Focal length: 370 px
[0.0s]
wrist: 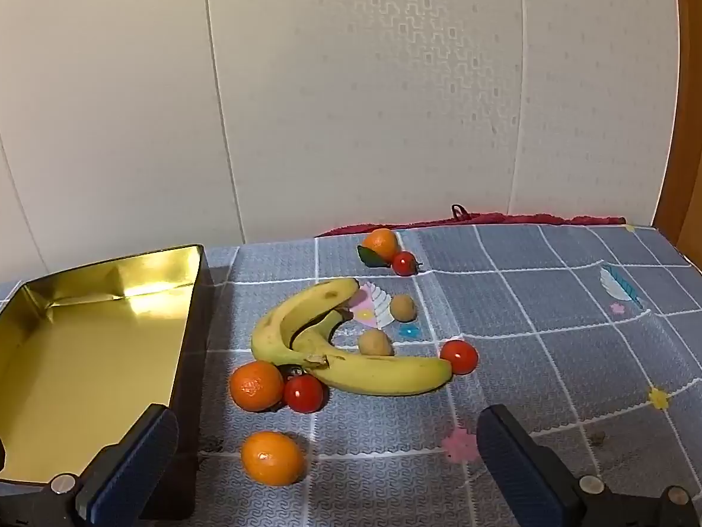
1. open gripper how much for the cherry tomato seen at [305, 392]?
3.1 centimeters
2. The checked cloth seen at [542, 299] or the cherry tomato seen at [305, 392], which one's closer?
Going with the cherry tomato.
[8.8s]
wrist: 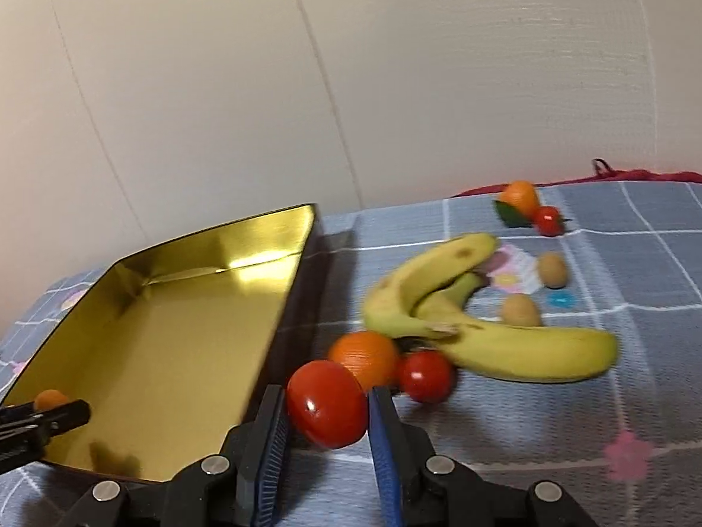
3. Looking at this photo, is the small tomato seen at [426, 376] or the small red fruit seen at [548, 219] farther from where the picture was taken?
the small red fruit
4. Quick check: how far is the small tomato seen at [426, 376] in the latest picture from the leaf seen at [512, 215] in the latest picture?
About 19.6 centimeters apart.
